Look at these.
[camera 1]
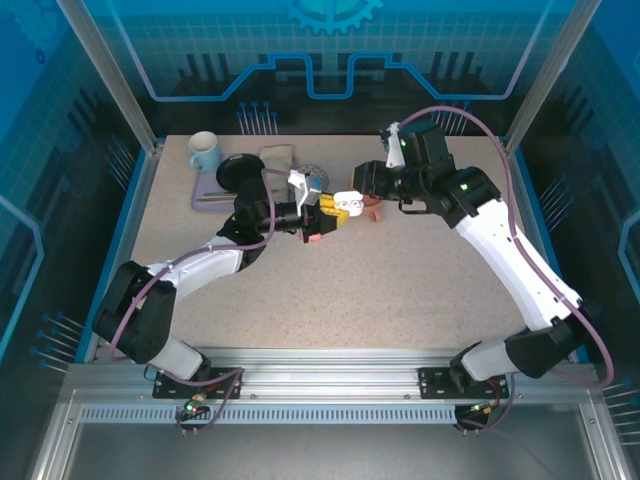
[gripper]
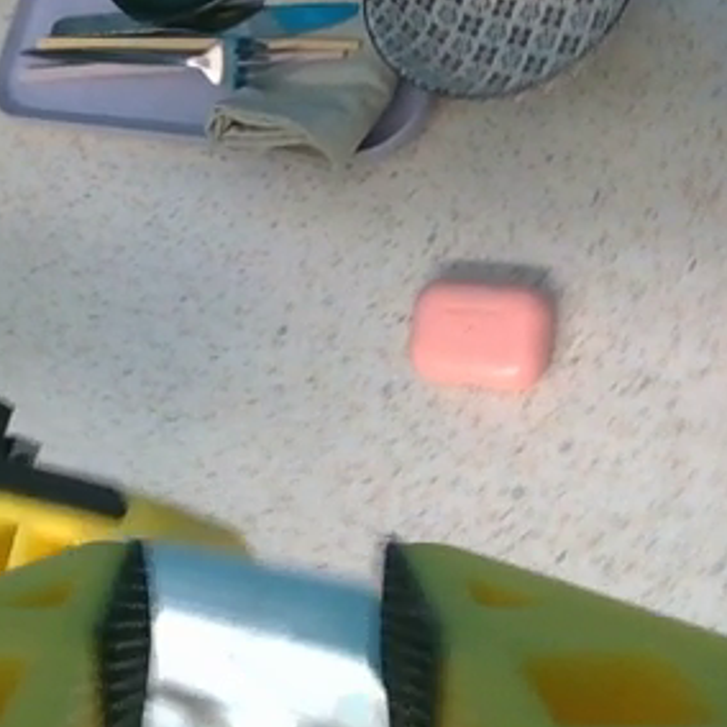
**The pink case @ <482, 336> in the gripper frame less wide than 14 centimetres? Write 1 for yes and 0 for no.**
1

